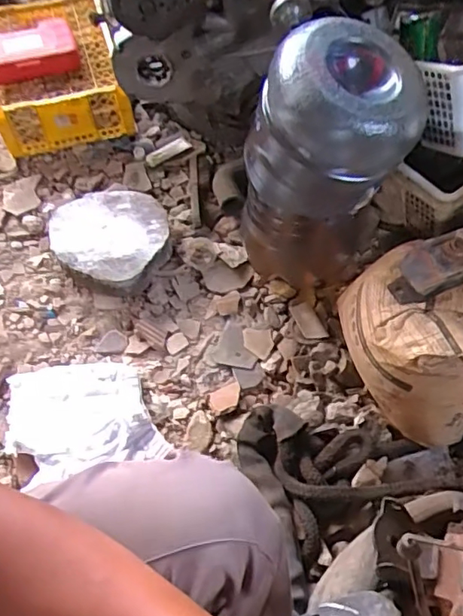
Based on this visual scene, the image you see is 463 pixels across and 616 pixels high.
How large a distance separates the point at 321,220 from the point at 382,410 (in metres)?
0.36

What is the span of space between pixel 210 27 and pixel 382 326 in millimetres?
662

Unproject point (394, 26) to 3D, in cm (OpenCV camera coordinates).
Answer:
(37.6, -64.4, 127.1)

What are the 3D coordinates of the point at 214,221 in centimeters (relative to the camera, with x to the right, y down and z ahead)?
(-3.9, -19.8, 126.7)

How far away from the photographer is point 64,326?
43.84 inches

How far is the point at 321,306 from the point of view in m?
1.14

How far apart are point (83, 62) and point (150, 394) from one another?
2.839ft

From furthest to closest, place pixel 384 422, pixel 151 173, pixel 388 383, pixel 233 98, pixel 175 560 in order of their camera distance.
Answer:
1. pixel 151 173
2. pixel 233 98
3. pixel 384 422
4. pixel 388 383
5. pixel 175 560

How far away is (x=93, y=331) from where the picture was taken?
43.82 inches

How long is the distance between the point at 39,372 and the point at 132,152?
63.0 centimetres

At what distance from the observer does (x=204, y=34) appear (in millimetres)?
1079

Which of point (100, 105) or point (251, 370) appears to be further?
point (100, 105)

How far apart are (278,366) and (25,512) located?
0.78m

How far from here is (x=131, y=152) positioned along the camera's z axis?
1.38m

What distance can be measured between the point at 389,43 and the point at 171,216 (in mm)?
615

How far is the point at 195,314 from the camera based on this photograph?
113.8 cm

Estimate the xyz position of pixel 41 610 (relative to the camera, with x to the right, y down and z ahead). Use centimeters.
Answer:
(-10.3, 16.5, 28.7)

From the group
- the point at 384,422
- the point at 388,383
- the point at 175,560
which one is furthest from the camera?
the point at 384,422

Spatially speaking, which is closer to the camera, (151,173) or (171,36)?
(171,36)

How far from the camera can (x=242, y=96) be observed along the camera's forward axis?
1.20 meters

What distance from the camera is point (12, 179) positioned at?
1.35m

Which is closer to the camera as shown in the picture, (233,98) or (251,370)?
(251,370)

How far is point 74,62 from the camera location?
1.38 meters
